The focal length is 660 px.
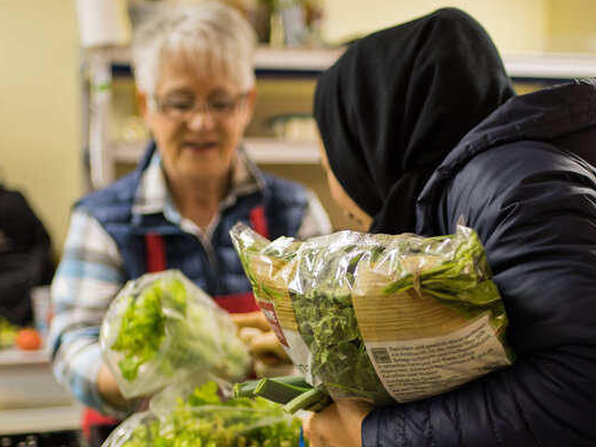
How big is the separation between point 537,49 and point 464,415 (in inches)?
128

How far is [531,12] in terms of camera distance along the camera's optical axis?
12.0ft

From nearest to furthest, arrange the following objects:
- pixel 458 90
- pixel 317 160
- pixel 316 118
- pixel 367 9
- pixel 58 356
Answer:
pixel 458 90, pixel 316 118, pixel 58 356, pixel 317 160, pixel 367 9

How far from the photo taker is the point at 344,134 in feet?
3.11

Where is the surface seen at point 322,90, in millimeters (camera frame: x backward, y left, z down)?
(-1016, -37, -202)

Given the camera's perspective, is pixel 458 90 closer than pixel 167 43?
Yes

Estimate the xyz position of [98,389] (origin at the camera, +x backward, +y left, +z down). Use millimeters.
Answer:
(-1311, 395, 330)

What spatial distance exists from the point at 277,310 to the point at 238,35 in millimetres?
1002

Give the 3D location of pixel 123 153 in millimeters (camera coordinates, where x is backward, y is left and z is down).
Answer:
(-2488, 658, -263)

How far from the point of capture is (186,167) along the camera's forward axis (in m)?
1.57

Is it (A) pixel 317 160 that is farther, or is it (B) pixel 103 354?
(A) pixel 317 160

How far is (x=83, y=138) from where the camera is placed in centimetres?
305

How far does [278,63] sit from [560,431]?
223cm

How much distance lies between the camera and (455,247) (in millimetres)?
614

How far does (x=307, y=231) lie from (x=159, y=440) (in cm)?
83

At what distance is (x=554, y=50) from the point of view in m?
3.16

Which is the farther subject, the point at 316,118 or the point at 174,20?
the point at 174,20

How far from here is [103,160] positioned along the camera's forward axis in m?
2.43

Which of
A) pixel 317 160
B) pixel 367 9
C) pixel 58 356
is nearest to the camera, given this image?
pixel 58 356

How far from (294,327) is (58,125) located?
2.76 metres

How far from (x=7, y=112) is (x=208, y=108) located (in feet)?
6.44

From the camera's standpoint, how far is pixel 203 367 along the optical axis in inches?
41.4

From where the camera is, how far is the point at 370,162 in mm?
912
